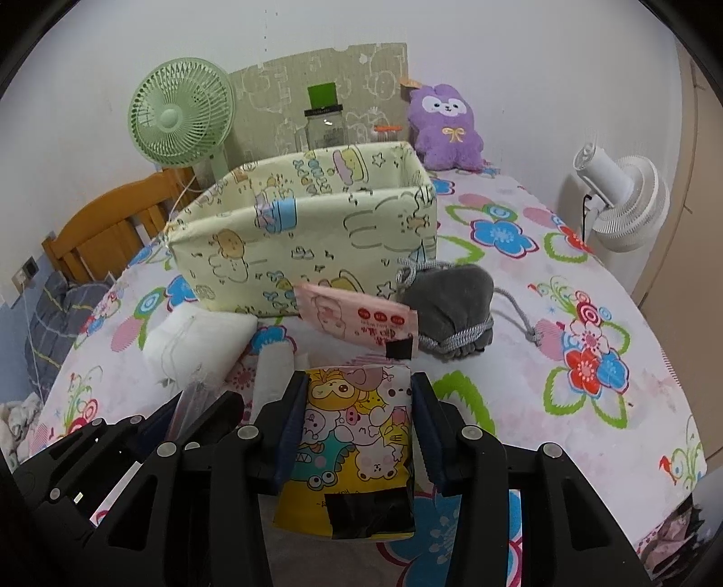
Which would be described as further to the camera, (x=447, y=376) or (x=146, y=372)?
(x=146, y=372)

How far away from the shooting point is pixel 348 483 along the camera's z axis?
8.8cm

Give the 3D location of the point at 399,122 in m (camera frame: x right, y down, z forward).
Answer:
(0.089, -0.418, 0.515)

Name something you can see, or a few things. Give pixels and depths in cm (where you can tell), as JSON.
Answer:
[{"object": "purple plush toy", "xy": [445, 127], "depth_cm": 41.4}, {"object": "pale yellow cartoon fabric bin", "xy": [307, 226], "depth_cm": 16.1}, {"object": "table", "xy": [565, 294], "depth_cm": 20.2}, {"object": "yellow cartoon tissue pack", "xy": [353, 447], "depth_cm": 9.5}, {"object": "white fan", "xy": [628, 203]}, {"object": "string", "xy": [516, 302]}]

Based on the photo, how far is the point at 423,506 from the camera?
4.46 inches

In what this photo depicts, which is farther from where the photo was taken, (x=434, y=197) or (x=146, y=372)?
(x=146, y=372)

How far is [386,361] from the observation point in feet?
0.604

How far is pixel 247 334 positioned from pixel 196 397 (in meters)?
0.082

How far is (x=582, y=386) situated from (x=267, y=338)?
9.36 inches

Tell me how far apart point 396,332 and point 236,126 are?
0.633 meters

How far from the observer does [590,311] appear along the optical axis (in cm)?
18.3

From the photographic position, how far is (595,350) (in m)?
0.157

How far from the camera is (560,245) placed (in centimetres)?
25.5

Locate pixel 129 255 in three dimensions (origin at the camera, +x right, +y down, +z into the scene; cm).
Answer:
(-77.3, -18.1, 68.9)

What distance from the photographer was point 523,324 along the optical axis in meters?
0.187

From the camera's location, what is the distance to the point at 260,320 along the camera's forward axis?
0.739 ft

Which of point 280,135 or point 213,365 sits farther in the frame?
point 280,135

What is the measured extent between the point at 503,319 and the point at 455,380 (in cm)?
6.8
